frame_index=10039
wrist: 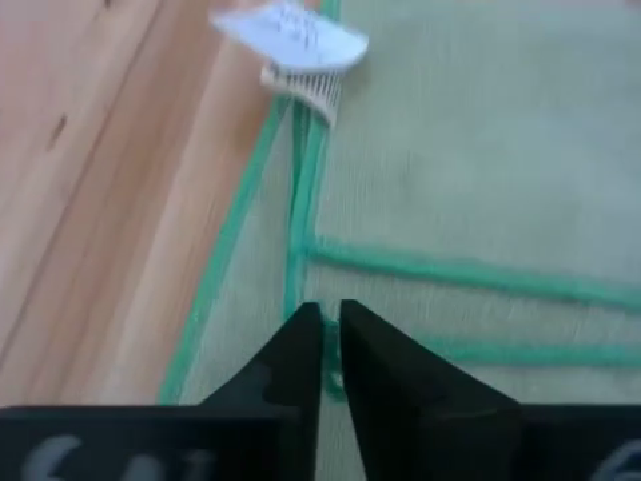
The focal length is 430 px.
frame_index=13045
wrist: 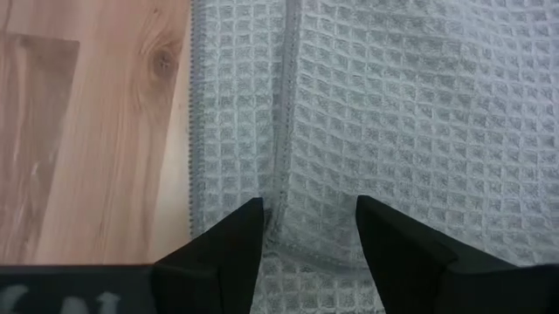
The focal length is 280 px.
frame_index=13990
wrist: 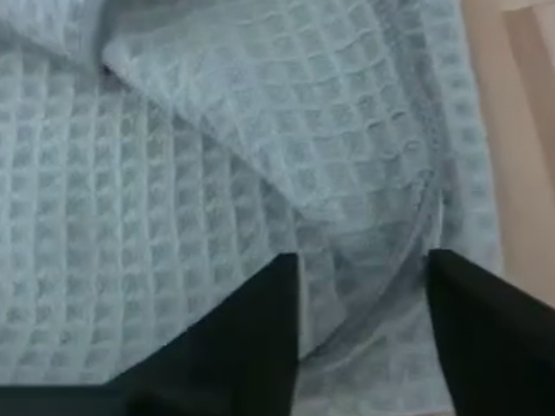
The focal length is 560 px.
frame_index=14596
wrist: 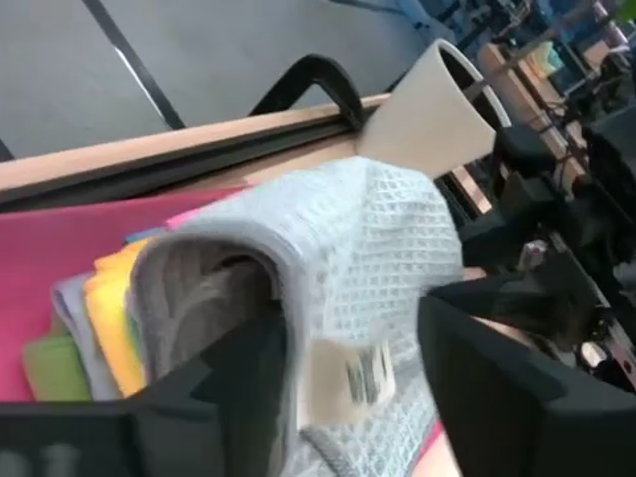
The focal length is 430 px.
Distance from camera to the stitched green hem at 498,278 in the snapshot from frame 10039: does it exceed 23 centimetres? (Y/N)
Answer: N
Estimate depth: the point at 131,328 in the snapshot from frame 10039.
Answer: 12.4 centimetres
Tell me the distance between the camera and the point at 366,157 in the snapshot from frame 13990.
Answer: 12.6 centimetres
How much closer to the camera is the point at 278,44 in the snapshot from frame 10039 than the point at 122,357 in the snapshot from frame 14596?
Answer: 3.8 centimetres
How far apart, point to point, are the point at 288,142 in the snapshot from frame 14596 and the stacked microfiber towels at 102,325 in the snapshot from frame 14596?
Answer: 26.1 centimetres
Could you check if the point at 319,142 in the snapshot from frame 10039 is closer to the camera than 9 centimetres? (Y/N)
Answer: N
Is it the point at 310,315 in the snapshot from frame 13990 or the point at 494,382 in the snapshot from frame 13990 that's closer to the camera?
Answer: the point at 494,382 in the snapshot from frame 13990
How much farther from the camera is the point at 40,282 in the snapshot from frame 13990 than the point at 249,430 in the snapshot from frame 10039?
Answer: 10.8 centimetres
